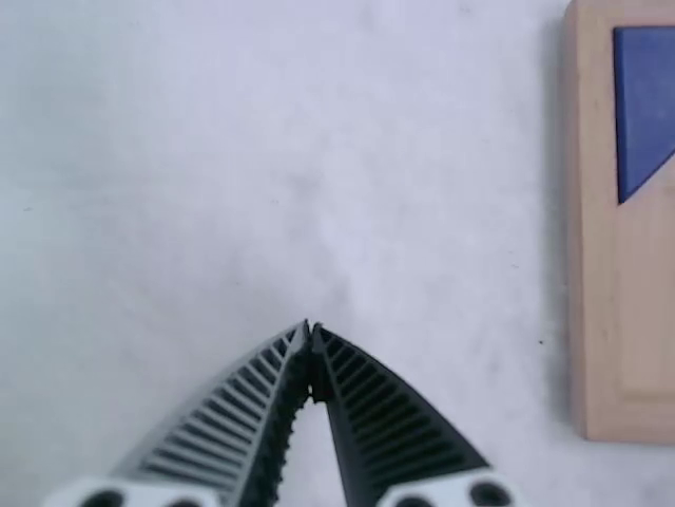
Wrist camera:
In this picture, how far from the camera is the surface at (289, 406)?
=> about 107 millimeters
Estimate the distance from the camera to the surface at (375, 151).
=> about 143 millimeters
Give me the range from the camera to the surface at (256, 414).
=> about 97 millimeters
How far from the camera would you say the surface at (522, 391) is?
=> about 141 millimeters
